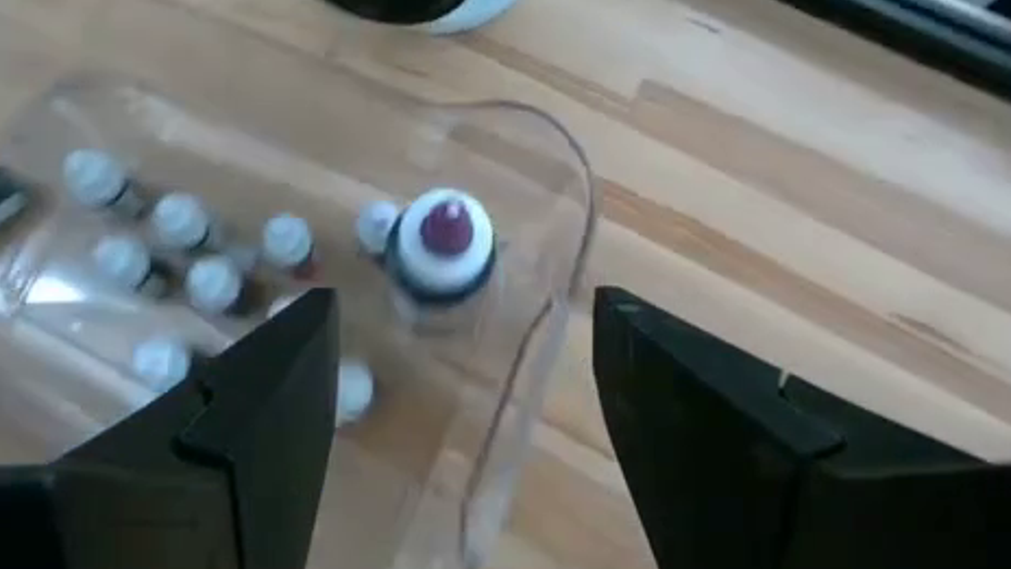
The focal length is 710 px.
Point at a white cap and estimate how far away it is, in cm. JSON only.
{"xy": [179, 214], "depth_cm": 26.2}
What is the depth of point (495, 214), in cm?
31.1
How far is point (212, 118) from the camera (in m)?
0.324
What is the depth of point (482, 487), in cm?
27.6
